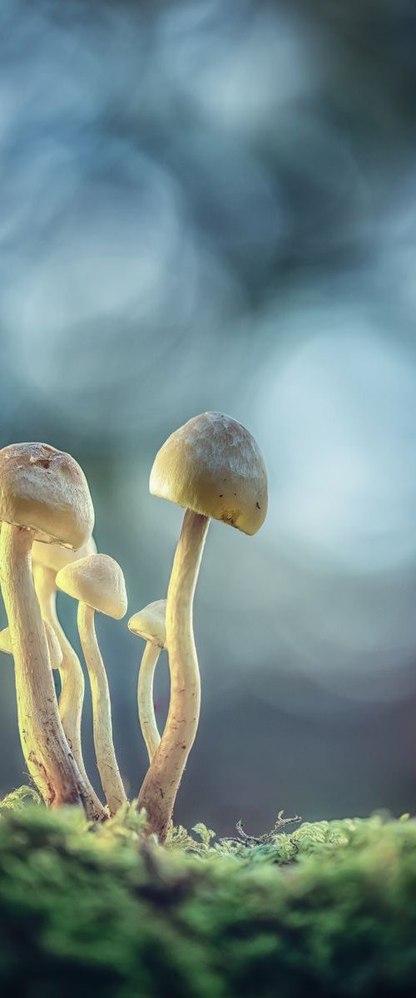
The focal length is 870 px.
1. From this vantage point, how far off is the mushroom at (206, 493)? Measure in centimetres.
I'd estimate 13.8cm.
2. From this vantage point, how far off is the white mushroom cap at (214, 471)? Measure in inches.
Estimated at 5.4in.
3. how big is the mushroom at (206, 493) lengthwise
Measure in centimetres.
7.0cm or so.
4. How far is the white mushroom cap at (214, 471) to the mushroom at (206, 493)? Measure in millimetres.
Close to 4mm.
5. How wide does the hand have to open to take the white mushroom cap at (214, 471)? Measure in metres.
Looks like 0.020m.
